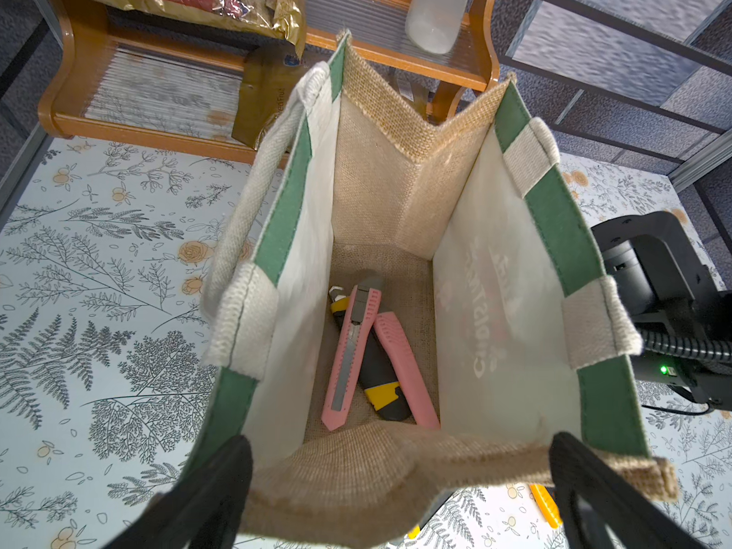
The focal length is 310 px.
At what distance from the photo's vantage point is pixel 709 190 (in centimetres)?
65.0

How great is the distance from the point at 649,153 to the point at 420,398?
79.2 centimetres

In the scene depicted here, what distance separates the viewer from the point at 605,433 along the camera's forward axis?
127 millimetres

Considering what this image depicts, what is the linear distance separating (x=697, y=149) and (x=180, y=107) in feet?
3.435

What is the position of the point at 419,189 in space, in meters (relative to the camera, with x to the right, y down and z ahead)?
(0.046, -0.066, 0.252)

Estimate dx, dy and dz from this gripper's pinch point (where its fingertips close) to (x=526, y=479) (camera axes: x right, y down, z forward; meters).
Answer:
(0.052, 0.024, 0.018)

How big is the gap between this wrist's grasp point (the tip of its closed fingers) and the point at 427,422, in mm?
237

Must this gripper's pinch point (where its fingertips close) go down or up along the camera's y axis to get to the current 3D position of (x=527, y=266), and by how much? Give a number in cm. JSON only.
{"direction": "up", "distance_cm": 5.5}

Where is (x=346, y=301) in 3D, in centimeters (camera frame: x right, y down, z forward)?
(-1.9, 2.9, 34.9)

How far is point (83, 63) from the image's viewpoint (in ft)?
1.338

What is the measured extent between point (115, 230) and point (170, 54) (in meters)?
0.270

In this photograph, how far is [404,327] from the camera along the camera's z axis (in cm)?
36.0

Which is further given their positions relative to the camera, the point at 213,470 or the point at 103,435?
the point at 103,435

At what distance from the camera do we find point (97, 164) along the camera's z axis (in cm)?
39.2

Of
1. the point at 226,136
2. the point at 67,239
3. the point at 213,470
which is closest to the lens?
the point at 213,470

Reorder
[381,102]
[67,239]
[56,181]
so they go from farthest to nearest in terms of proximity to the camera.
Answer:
[56,181]
[67,239]
[381,102]

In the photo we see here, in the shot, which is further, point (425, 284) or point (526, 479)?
point (425, 284)

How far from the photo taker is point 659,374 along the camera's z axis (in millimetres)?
199

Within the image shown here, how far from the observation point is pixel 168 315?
33.8cm

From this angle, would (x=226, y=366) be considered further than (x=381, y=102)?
No

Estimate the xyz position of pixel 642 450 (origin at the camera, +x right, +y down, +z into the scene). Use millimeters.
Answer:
(105, 63, 107)

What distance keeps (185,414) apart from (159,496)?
0.877 feet

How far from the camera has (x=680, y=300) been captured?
182 millimetres

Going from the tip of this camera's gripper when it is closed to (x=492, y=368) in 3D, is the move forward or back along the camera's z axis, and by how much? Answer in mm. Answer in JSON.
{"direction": "forward", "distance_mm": 138}

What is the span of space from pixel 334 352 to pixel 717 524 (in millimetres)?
534

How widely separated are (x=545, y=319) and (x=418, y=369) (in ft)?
0.566

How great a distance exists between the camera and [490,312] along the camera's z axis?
0.243m
